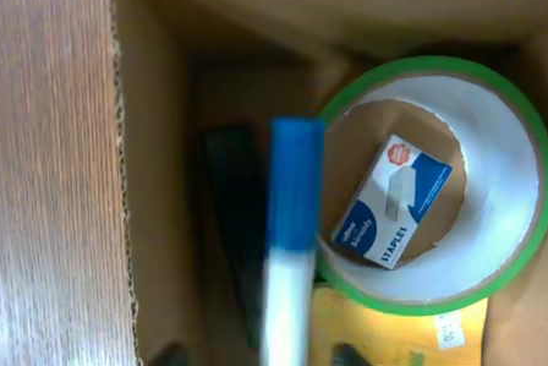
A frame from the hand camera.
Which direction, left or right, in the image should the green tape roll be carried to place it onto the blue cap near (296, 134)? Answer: left
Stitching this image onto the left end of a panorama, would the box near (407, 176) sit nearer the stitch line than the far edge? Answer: yes
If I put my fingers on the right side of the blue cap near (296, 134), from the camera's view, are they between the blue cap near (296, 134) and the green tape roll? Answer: yes
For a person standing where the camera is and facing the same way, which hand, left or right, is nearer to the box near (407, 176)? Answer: right
